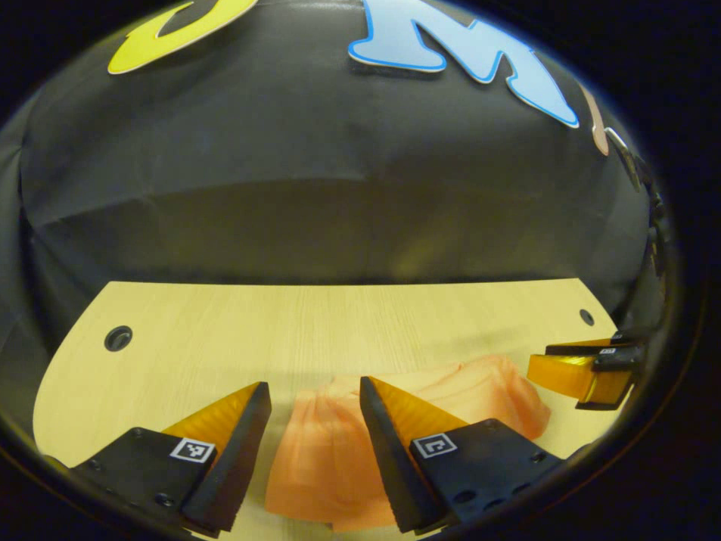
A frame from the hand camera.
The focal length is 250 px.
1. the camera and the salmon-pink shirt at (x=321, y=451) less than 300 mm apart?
yes
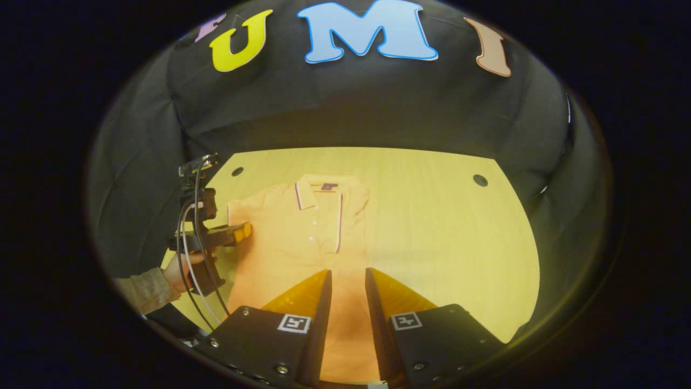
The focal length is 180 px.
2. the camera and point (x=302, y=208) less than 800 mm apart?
yes
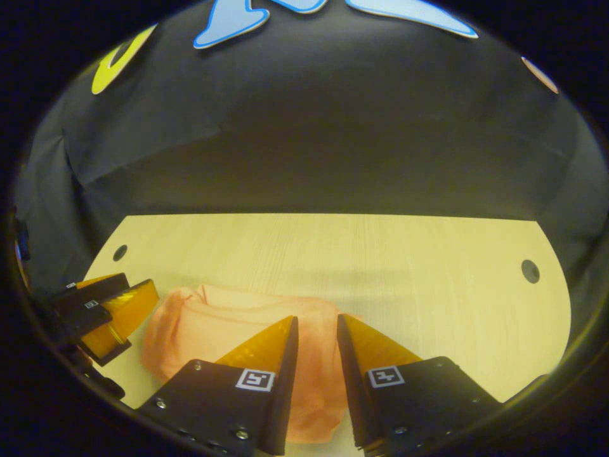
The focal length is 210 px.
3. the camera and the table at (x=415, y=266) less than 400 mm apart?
yes
